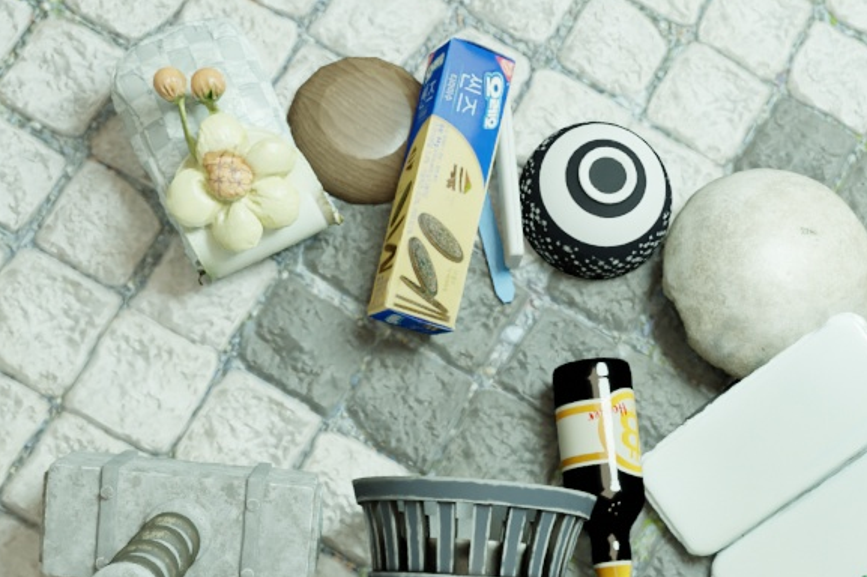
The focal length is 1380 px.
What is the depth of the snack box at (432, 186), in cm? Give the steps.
Edge pixels: (475, 43), (406, 329)
True span ≈ 21.4 cm
Span in pixels = √((475 − 406)² + (329 − 43)²) = 294 px
Depth = focal length × true span / span in pixels = 1380 × 21.4 / 294 = 100.4 cm
